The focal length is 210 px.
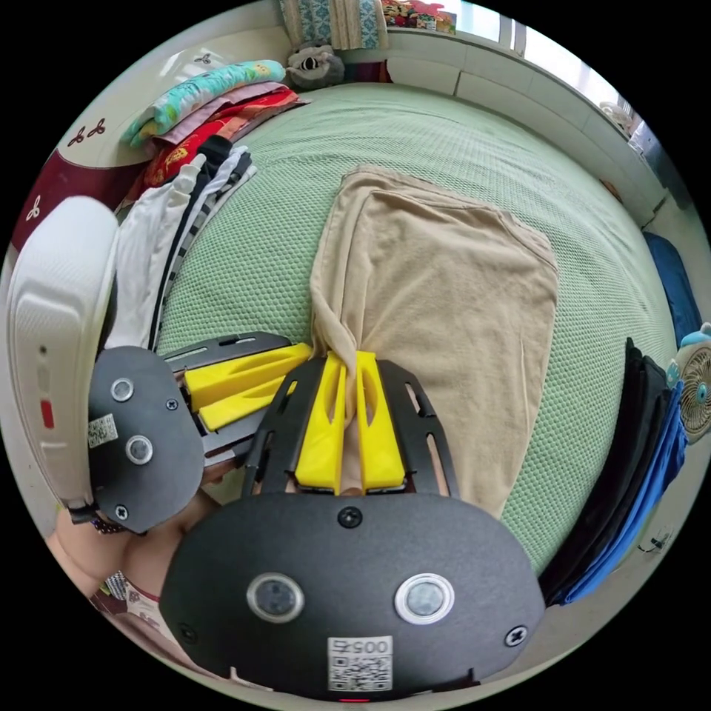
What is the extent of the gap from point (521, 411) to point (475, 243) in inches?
6.51

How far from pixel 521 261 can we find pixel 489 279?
53mm

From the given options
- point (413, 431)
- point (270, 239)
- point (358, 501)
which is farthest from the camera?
point (270, 239)

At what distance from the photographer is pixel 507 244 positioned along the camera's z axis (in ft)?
0.550

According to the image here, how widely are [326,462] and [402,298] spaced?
141 mm

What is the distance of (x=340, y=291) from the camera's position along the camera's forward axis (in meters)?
0.157

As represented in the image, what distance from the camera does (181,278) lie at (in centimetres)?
20.4

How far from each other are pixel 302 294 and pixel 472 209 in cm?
20.7

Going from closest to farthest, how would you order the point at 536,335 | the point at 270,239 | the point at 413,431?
1. the point at 413,431
2. the point at 536,335
3. the point at 270,239

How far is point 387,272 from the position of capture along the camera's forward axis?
0.172 m

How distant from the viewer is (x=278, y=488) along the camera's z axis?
5.5cm

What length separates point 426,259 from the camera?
167mm

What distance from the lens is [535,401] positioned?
0.147m

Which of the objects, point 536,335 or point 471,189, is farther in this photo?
point 471,189

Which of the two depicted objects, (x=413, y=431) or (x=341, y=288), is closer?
(x=413, y=431)

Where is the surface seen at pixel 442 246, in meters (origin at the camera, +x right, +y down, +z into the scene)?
(0.079, -0.104, 0.166)

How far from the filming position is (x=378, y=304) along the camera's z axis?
6.64 inches

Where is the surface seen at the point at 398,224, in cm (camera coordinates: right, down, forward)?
(4.1, -13.6, 17.9)

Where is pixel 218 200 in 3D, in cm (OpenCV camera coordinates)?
(-20.8, -23.8, 21.2)

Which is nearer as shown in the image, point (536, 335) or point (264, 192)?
point (536, 335)

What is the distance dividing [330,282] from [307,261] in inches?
2.06

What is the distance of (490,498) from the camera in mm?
132

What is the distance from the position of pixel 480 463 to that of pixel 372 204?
0.265 meters
